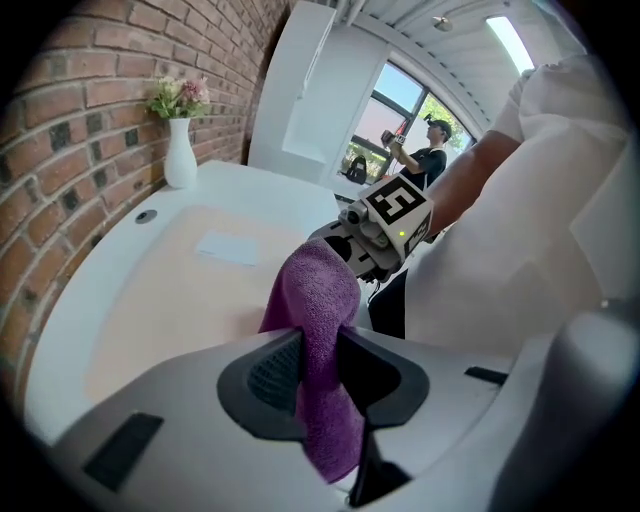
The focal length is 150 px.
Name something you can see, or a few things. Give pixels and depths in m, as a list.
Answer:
- purple cloth (311, 290): 0.107 m

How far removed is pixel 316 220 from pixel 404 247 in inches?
13.26

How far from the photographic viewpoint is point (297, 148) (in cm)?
122.9

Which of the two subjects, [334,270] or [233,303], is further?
[233,303]

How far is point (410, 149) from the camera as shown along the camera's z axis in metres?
2.491

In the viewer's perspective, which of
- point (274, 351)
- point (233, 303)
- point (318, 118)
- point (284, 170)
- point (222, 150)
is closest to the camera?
point (274, 351)

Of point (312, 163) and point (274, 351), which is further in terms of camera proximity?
point (312, 163)

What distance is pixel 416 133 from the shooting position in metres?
2.264

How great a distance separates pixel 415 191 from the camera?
0.159 metres

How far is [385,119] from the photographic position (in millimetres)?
2152

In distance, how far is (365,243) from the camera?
0.613 feet

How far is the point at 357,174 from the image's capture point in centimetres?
259.1

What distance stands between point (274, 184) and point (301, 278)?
0.549 m

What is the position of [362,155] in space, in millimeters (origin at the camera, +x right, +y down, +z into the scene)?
(818, -1861, 2514)

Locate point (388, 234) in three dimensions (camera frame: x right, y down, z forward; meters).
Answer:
(0.077, -0.021, 0.159)

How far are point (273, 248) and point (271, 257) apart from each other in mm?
21

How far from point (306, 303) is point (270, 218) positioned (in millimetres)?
339

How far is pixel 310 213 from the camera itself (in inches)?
18.86
